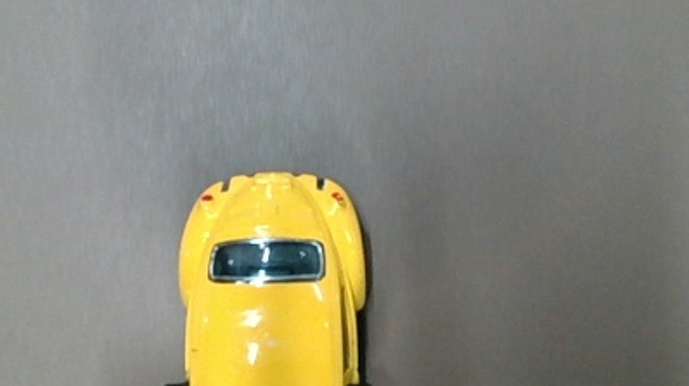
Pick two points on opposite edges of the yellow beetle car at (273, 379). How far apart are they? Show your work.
Physical span ~ 3.9 cm
Opposite edges: (189, 379), (357, 379)
Span in pixels = 357 - 189 = 168 px
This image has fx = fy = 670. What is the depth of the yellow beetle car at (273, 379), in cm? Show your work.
Distance = focal length * physical span / span in pixels = 670 * 3.9 / 168 = 15.6 cm
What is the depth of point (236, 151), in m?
0.185
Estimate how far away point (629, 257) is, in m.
0.180
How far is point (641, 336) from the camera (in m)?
0.180
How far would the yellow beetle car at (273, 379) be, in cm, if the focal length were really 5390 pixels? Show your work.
Distance = focal length * physical span / span in pixels = 5390 * 3.9 / 168 = 125.1 cm
